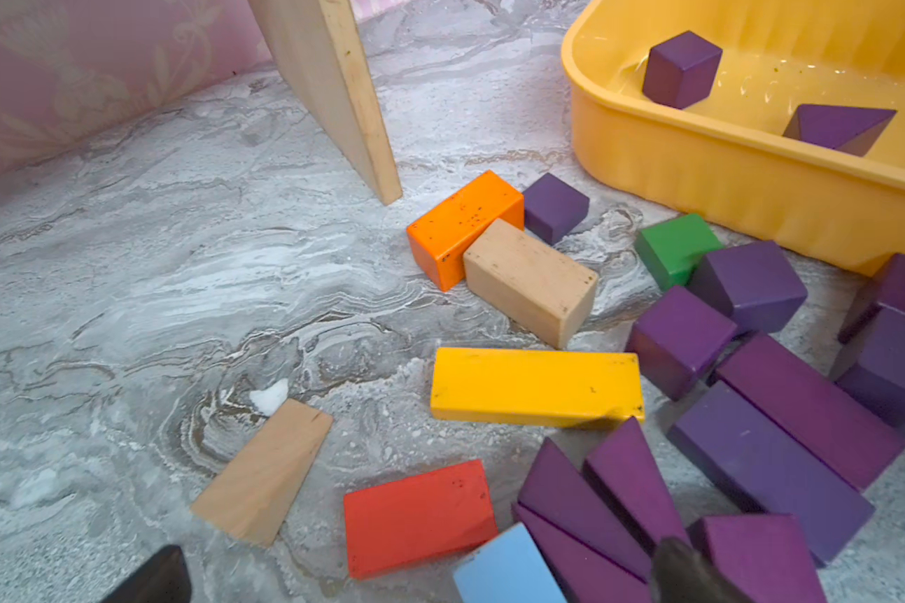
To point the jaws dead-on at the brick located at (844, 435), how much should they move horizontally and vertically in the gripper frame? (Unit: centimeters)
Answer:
right: 16.0 centimeters, then down: 3.7 centimeters
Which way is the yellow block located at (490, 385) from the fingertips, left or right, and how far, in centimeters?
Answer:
right: 3.1 centimeters
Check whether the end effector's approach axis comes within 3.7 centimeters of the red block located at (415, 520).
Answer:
no
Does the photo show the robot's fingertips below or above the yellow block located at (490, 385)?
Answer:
below
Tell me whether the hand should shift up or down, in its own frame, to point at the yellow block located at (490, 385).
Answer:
down
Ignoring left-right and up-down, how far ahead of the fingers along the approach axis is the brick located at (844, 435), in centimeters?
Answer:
7.4 centimeters
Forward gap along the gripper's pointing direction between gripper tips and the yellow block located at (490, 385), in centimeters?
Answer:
11.0 centimeters
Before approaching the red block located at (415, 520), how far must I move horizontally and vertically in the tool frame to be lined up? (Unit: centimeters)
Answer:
left: 0.3 centimeters, then down: 7.2 centimeters
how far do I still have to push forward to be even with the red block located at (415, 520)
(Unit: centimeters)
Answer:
6.8 centimeters
